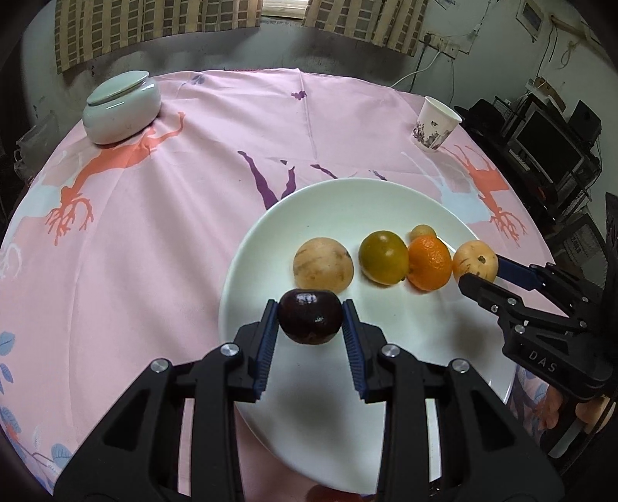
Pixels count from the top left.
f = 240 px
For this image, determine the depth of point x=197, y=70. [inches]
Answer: 27.3 inches
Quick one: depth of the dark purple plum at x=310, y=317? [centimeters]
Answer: 10.8 centimeters
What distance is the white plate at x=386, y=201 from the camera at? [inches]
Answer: 8.6 inches
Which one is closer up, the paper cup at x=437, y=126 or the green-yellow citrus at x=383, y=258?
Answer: The green-yellow citrus
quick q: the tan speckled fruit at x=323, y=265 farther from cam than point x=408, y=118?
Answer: No
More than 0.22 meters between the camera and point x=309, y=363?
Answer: No
